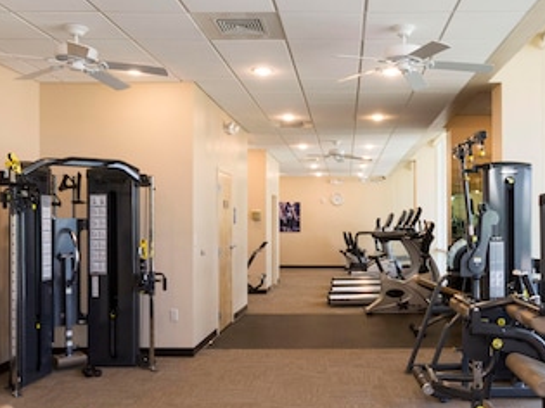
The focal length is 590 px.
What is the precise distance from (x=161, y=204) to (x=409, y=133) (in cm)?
496

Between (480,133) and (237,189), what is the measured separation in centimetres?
442

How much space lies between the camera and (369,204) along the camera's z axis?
18.7 m

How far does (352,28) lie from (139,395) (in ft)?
11.1

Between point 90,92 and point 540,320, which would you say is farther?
point 90,92

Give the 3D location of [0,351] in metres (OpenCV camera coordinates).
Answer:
(-2.52, 1.39, 5.84)

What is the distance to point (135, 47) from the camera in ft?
16.9

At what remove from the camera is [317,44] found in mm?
4872

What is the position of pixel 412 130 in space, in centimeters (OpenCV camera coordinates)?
(229, -119, 932)

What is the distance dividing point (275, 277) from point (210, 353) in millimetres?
7416

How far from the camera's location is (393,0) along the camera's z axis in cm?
388

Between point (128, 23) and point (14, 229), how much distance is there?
6.38 ft

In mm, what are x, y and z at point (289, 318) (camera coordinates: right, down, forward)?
(280, 1703, 8662)

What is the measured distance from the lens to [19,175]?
518 centimetres

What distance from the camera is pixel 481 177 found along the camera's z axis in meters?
5.14

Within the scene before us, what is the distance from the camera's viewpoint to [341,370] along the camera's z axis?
5466 millimetres

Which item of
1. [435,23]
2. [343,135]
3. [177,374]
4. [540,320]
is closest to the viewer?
[540,320]

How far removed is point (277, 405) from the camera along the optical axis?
4.48m

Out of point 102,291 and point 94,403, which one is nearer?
point 94,403

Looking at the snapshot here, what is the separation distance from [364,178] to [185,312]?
1268 cm

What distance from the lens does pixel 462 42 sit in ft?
15.5

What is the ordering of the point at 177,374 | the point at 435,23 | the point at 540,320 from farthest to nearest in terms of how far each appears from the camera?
1. the point at 177,374
2. the point at 435,23
3. the point at 540,320

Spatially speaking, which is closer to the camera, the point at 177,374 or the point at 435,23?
the point at 435,23
